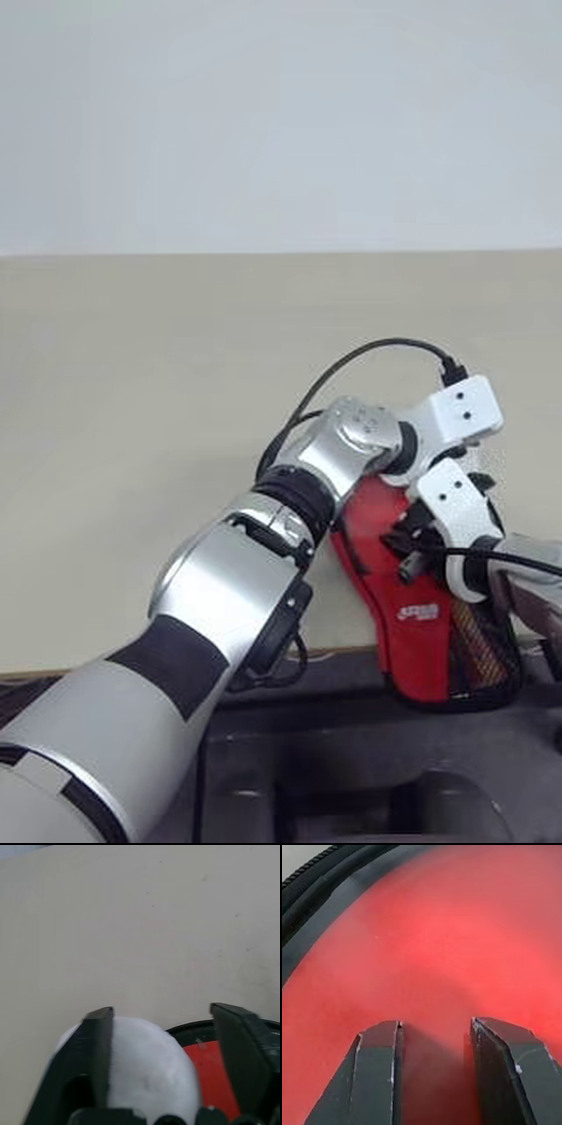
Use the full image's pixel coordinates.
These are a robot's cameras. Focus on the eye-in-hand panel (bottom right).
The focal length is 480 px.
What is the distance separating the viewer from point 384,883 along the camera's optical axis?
0.118 metres

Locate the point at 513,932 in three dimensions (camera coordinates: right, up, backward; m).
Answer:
(0.022, 0.013, -0.118)

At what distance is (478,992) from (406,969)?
0.018m

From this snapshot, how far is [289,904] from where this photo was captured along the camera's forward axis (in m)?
0.105

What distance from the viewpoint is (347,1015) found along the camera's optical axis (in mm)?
104

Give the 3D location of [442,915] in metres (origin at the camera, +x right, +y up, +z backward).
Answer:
(0.005, 0.017, -0.118)

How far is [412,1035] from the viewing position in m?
0.106

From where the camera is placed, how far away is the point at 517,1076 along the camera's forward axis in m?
0.074

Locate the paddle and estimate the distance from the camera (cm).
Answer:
[507, 963], 11.5 cm

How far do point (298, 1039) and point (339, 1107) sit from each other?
0.032 meters

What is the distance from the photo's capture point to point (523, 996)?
0.111 meters

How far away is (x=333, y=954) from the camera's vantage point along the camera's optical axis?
0.108 m

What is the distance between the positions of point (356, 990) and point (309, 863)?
0.108 ft

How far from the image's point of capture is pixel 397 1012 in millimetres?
108

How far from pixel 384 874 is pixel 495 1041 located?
5.4cm
